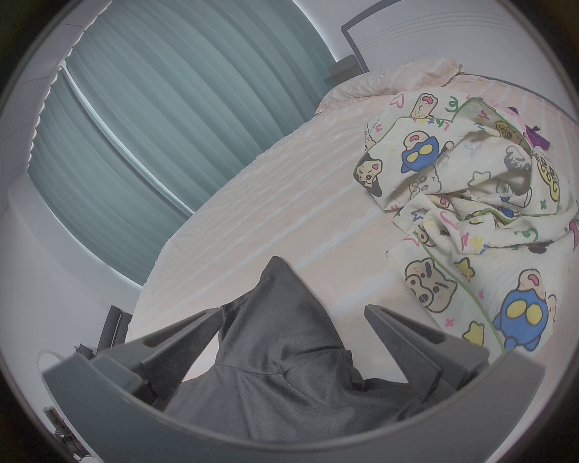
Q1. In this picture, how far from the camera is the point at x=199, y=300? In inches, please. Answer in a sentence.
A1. I'd estimate 11.6 inches.

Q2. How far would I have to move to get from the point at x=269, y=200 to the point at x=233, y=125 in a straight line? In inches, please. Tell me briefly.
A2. 40.5 inches or so.

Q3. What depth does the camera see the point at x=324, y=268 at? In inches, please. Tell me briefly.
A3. 7.2 inches.

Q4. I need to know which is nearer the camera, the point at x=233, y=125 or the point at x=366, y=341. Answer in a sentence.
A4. The point at x=366, y=341 is closer.

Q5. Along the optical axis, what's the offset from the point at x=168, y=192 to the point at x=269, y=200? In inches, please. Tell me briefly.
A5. Roughly -29.6 inches.

